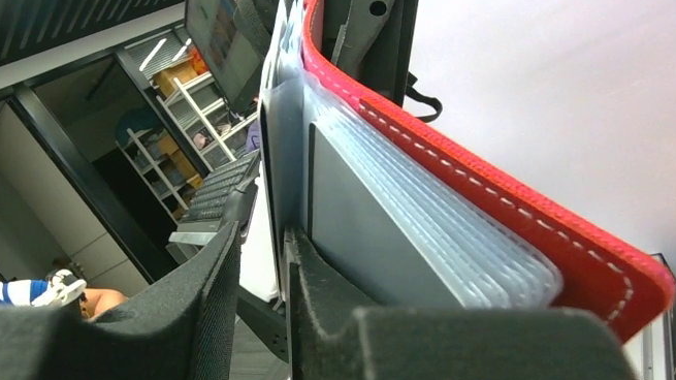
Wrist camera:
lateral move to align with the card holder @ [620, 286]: 60 mm to the right
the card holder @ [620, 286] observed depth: 69 mm
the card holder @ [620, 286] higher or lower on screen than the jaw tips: lower
